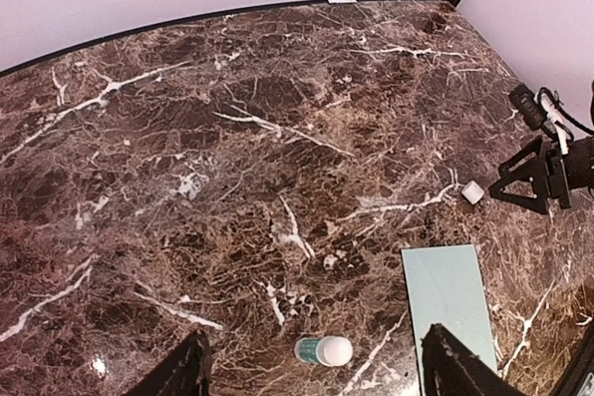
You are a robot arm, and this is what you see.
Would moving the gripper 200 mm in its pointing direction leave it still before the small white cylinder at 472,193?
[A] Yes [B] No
A
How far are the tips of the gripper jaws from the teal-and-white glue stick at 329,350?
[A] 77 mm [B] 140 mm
B
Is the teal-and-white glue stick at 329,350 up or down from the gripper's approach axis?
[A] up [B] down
B
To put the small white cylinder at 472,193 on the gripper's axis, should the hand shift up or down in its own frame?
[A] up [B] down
B
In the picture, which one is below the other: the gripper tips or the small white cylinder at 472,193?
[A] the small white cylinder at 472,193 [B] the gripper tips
B
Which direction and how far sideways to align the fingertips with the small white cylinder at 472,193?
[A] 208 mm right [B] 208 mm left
A
